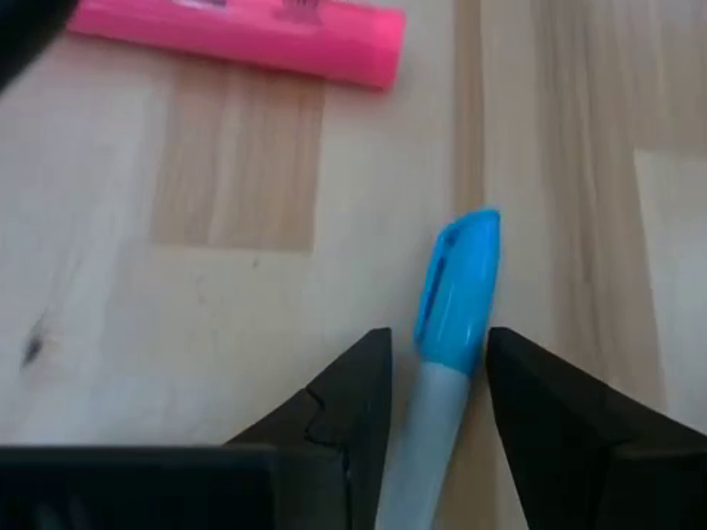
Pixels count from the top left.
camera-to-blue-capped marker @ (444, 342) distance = 9.5 cm
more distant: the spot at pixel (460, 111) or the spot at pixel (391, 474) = the spot at pixel (460, 111)
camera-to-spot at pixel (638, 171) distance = 11.3 cm
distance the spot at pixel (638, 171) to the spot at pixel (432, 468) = 8.8 cm
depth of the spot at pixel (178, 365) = 10.0 cm
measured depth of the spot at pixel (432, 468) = 9.2 cm
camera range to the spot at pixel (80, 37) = 11.7 cm
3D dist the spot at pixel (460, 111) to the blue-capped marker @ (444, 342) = 5.8 cm
